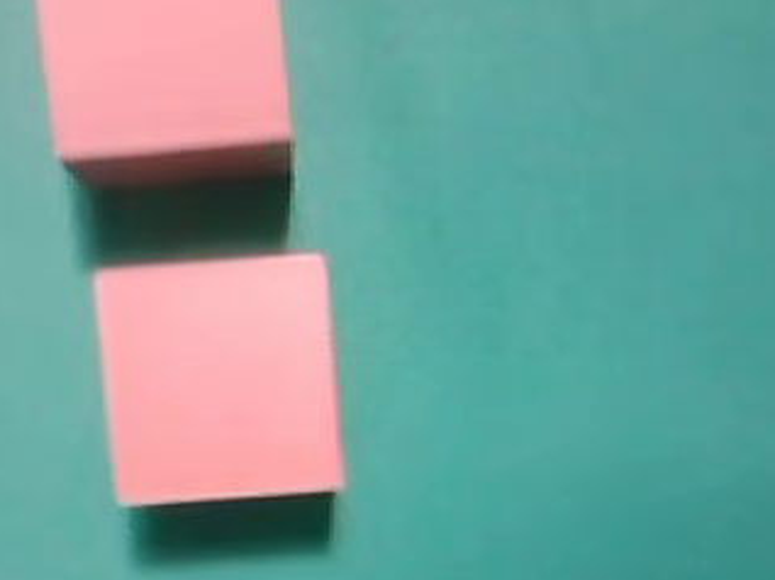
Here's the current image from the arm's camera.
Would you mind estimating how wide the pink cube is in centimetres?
2.9 centimeters

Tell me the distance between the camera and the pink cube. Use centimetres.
15.1 centimeters

